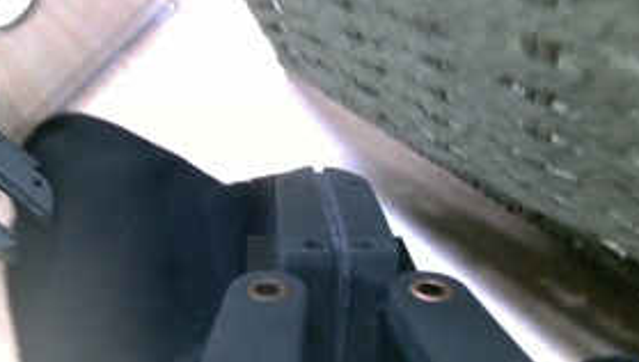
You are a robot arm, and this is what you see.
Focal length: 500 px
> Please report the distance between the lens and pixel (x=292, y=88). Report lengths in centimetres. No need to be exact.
20 centimetres.
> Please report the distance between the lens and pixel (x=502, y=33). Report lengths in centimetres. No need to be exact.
9 centimetres.
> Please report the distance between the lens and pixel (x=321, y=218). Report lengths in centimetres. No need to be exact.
9 centimetres.
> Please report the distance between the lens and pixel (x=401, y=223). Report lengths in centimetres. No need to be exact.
15 centimetres.
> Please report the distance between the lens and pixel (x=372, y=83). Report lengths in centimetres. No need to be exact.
15 centimetres.
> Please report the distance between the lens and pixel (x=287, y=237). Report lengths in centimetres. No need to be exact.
8 centimetres.
